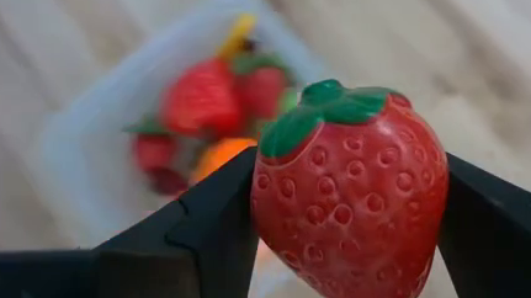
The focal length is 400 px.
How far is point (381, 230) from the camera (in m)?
0.071
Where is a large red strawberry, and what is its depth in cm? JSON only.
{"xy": [350, 187], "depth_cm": 7.1}
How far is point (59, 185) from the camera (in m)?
0.308
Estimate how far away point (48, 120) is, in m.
0.318
